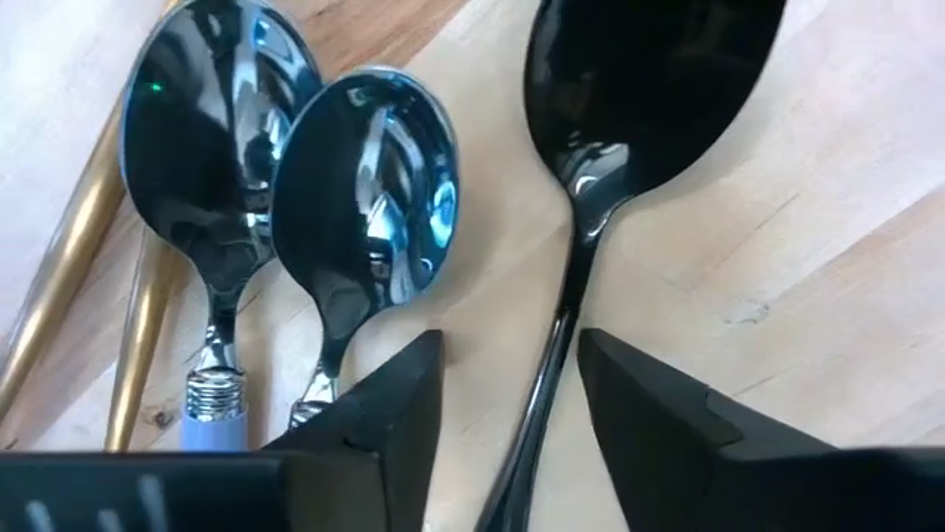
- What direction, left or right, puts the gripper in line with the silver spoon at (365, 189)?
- From what I can see, left.
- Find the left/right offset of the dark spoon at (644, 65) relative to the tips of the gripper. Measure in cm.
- Maybe 2.0 cm to the right.
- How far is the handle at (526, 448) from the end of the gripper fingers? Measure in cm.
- The handle at (526, 448) is 2.3 cm away.
